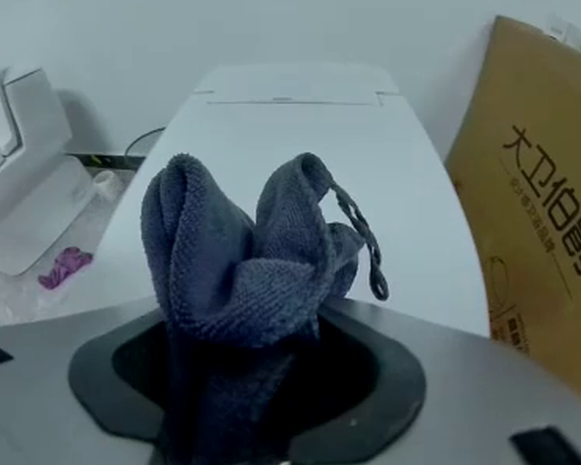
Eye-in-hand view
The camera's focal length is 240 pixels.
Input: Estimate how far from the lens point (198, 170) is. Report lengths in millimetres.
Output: 74 mm
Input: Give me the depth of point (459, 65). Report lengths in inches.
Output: 19.3 in
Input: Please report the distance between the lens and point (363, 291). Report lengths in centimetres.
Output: 19.4 cm
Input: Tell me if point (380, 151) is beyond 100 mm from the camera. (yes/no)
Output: Yes
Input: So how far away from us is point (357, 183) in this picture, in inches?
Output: 10.0 in
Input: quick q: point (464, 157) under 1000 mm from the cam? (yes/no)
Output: Yes
